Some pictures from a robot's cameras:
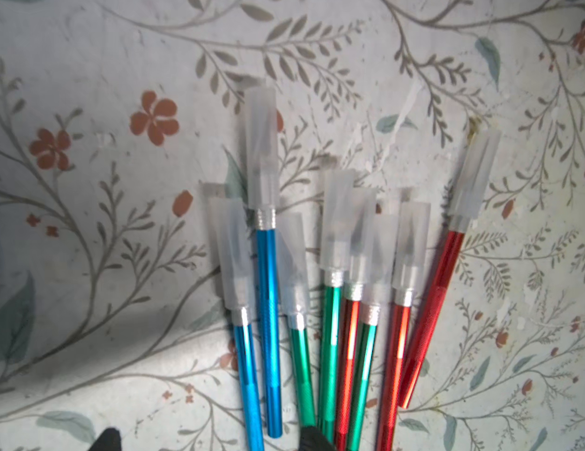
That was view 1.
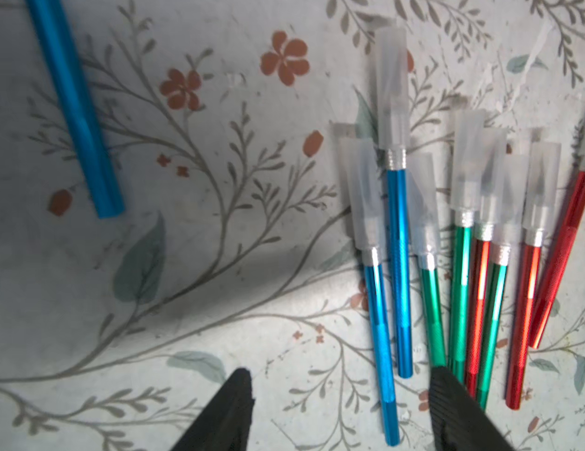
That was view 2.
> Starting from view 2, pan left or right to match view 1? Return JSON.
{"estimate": "right"}
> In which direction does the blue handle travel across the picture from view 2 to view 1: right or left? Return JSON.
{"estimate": "left"}
